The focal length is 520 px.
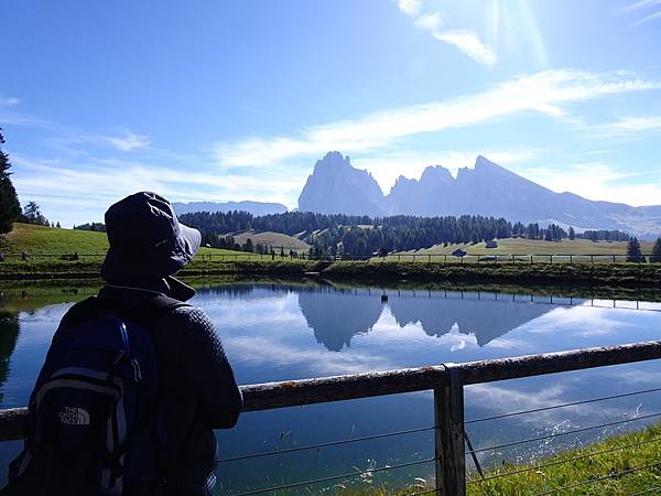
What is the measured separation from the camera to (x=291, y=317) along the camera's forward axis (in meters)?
33.2

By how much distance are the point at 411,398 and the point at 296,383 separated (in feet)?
39.2

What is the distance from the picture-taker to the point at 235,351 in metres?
21.0

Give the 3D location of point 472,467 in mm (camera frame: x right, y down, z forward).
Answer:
(2199, 3414, 8125)

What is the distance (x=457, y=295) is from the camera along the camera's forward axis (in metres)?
46.4

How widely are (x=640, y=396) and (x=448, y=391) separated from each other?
43.4 ft

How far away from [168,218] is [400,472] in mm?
8284

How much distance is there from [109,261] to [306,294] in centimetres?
4714

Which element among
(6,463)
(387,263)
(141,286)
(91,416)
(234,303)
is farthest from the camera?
(387,263)

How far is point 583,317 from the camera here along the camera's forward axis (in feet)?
102

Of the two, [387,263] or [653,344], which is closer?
[653,344]

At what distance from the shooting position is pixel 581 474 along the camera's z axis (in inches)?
205

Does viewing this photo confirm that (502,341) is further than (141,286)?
Yes

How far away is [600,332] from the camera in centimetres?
2541

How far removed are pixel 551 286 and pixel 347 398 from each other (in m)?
55.1

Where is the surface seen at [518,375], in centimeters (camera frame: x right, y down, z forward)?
(121, 82, 336)

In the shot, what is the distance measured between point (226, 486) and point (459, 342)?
691 inches

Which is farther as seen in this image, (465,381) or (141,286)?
(465,381)

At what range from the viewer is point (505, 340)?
24766mm

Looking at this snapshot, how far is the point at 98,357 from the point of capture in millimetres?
1758

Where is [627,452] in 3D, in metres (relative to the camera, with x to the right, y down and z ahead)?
(3.39, 2.33, 5.97)

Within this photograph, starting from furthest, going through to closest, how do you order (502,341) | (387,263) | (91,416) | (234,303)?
(387,263)
(234,303)
(502,341)
(91,416)

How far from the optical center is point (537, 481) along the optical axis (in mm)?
4941
